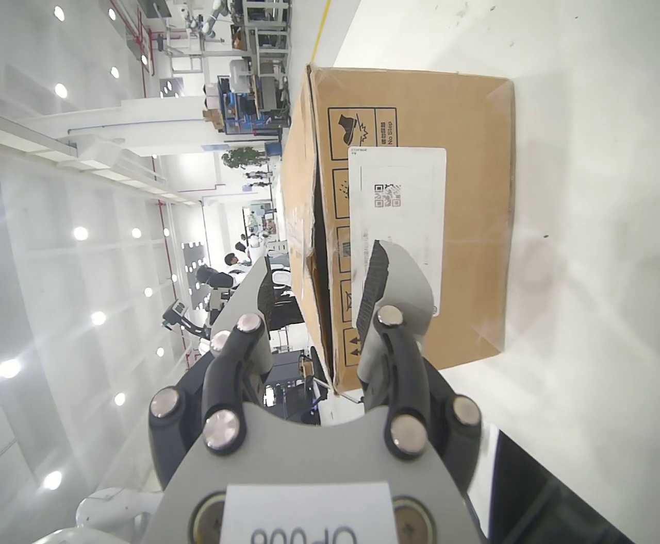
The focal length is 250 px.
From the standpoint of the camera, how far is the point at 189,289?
7023mm

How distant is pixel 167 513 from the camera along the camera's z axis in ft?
0.142

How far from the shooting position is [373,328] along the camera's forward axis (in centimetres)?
8.6

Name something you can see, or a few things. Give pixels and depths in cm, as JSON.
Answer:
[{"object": "box", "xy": [413, 205], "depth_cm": 17.4}]

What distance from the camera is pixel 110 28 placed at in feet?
14.683

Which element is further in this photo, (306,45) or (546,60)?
(306,45)

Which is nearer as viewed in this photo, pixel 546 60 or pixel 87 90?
pixel 546 60

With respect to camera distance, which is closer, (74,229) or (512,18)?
(512,18)

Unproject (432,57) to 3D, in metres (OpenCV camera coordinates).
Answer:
(0.119, -0.219, 0.245)

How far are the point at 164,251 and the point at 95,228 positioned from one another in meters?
2.169

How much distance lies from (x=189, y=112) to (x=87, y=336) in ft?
15.621

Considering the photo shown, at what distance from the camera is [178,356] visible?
6.860 meters

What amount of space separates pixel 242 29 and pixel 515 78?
5.338 meters

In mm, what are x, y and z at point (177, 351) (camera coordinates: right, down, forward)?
(-4015, 2451, 6851)

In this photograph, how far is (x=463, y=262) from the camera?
0.628 ft

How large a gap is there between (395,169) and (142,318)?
7126 millimetres

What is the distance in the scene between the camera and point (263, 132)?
5229mm

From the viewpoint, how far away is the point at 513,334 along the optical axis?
0.653 ft
